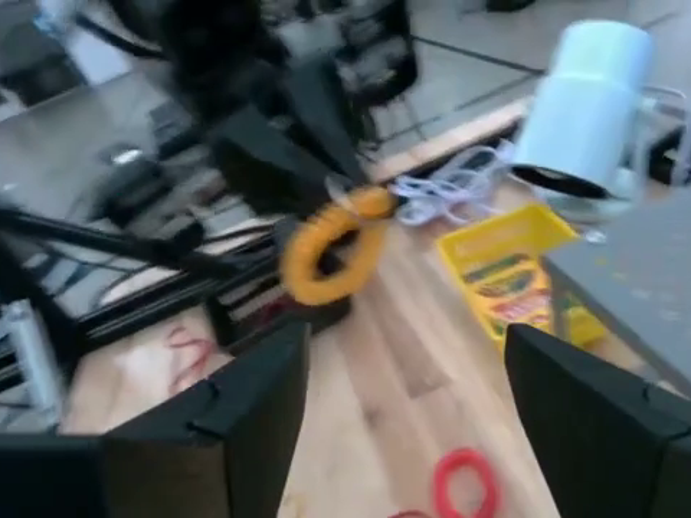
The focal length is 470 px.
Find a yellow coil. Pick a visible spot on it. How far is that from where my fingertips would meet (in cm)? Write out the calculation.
Where the fingertips would meet: pixel (411, 341), depth ≈ 10.9 cm
Yellow coil: pixel (314, 289), depth ≈ 20.0 cm
Forward = object depth − fingertip depth = 20.0 − 10.9 = 9.1 cm
Right of the fingertips ≈ -3.2 cm
Down from the fingertips ≈ -0.6 cm
Straight-line distance = √(forward² + right² + down²) = √(9.1² + (-3.2)² + (-0.6)²) = 9.7 cm
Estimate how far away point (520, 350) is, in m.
0.10
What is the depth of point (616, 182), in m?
0.47
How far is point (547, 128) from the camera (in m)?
0.46
